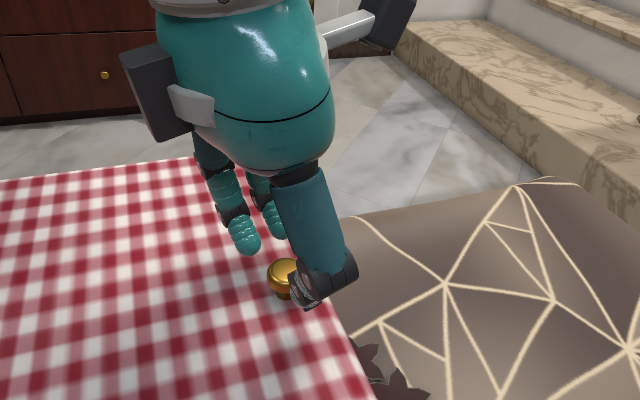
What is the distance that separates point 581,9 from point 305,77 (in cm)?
228.9

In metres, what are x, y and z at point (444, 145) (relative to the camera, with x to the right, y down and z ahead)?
(0.469, -0.205, 1.696)

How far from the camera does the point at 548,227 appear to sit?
0.679 metres

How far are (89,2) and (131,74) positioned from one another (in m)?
1.498

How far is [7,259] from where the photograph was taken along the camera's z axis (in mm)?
290

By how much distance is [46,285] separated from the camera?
0.905 ft

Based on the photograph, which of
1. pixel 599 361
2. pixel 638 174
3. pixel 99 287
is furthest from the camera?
pixel 638 174

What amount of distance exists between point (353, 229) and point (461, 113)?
146.1 centimetres

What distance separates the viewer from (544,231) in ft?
2.202

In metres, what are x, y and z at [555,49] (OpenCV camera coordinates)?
(1.083, -0.692, 2.070)

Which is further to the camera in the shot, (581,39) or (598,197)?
(581,39)

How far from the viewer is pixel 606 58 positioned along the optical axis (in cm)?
184.8

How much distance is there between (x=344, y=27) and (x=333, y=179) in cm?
128.3

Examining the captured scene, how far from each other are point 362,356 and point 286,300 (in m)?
0.234

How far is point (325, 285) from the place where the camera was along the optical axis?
0.602ft

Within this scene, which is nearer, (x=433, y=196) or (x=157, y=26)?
(x=157, y=26)

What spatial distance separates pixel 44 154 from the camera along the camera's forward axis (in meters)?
1.454

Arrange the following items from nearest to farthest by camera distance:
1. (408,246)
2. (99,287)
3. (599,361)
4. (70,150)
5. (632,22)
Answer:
(99,287) → (599,361) → (408,246) → (70,150) → (632,22)

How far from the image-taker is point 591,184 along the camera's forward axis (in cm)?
139.9

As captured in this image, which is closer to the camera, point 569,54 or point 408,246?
point 408,246

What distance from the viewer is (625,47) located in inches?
69.61

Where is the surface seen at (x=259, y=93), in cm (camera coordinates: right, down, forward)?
(-1.9, -3.3, 14.1)

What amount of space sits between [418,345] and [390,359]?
39 mm
